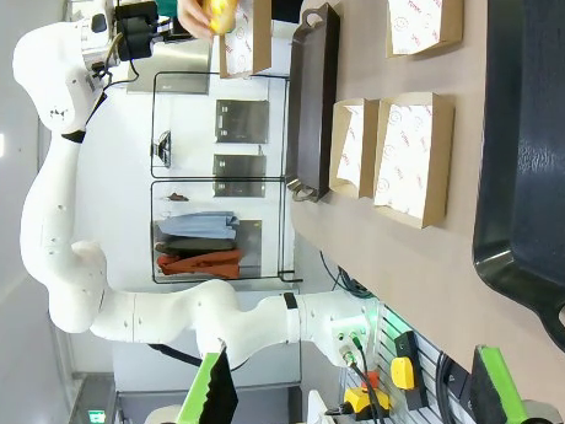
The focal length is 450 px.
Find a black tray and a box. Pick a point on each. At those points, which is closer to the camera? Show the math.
Black tray: pixel (303, 151), depth ≈ 96.9 cm
Box: pixel (412, 172), depth ≈ 49.2 cm
Depths: 49.2 < 96.9
Closer to the camera: box
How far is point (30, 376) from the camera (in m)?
2.74
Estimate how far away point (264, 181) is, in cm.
415.4
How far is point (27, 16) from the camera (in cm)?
249.5
